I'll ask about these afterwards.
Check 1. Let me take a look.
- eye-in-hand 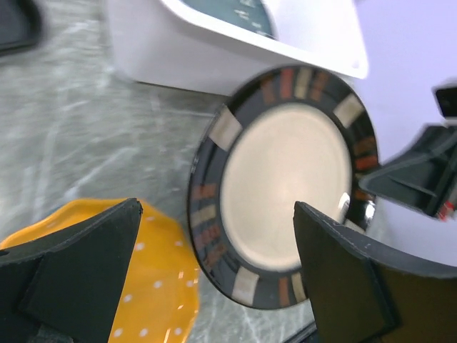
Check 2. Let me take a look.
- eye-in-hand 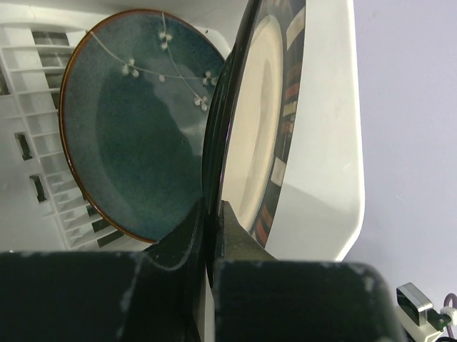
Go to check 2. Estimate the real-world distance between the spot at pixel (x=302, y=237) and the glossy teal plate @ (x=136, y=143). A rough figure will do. approx 8 inches
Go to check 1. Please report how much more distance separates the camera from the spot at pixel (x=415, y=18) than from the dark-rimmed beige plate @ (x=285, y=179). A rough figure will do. Roughly 16 inches.
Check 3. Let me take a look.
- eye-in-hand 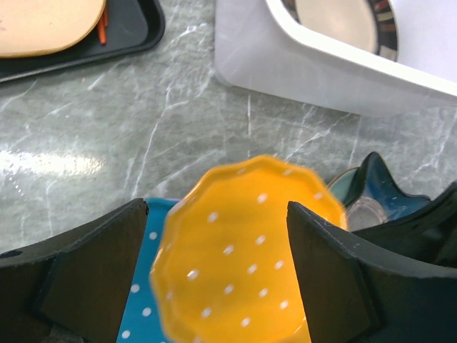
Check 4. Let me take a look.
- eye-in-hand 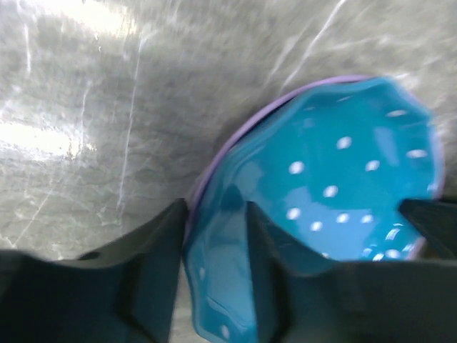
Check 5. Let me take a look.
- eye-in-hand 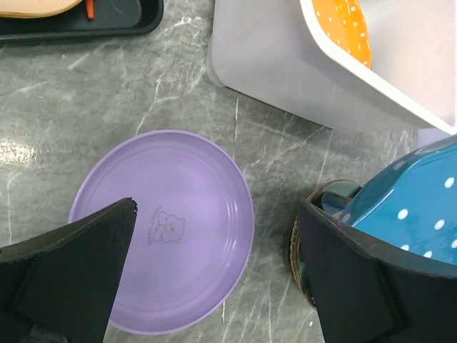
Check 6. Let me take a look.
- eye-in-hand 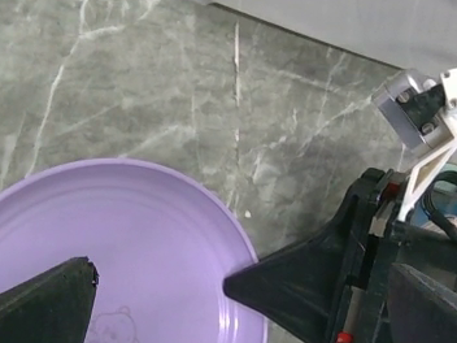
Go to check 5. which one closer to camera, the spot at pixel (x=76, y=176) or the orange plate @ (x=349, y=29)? It looks like the spot at pixel (x=76, y=176) is nearer.
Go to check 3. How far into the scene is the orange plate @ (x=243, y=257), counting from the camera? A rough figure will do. Around 10 inches.
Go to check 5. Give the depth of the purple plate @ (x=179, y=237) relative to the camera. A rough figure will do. 12 inches from the camera.
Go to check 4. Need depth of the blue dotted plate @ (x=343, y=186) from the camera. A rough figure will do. The camera is 7 inches from the blue dotted plate @ (x=343, y=186).
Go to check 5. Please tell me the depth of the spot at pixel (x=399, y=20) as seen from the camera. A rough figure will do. Estimated at 18 inches.
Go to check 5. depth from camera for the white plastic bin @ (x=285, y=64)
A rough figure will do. That's 10 inches.
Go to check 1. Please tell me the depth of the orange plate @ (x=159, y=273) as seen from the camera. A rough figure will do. Maybe 11 inches.
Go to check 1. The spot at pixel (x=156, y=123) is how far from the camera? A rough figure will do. 14 inches from the camera.
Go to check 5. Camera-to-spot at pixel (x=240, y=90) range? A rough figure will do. It's 13 inches away.
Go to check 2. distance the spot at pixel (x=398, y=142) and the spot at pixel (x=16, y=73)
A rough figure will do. That's roughly 27 inches.
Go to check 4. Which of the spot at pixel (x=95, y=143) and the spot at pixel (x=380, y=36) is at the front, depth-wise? The spot at pixel (x=95, y=143) is nearer.
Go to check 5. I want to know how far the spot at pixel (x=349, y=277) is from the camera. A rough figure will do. About 3 inches from the camera.
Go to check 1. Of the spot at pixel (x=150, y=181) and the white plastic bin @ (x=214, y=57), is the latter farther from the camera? no
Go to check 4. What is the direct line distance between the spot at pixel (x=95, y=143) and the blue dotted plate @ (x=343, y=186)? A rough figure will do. Around 6 inches, point to point.
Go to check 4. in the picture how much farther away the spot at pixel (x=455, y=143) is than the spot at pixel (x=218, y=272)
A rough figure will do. by 3 inches
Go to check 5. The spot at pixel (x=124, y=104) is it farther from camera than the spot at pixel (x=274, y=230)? no
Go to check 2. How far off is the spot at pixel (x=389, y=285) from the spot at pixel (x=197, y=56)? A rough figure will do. Roughly 31 inches in a straight line.
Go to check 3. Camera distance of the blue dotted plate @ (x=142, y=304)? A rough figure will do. Around 11 inches.
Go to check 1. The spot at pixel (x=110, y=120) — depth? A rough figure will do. The depth is 13 inches.
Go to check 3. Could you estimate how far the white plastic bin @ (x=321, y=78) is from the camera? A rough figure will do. The camera is 11 inches from the white plastic bin @ (x=321, y=78).
